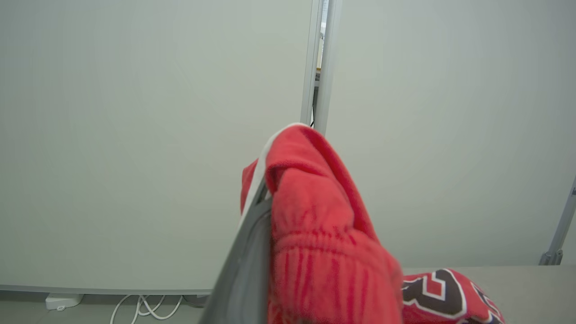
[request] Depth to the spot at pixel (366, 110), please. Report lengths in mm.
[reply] 646
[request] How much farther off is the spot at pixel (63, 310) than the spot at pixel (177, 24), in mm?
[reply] 119
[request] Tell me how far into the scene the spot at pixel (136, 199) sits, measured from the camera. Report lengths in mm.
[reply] 620
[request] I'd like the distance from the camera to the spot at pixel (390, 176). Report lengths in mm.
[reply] 708
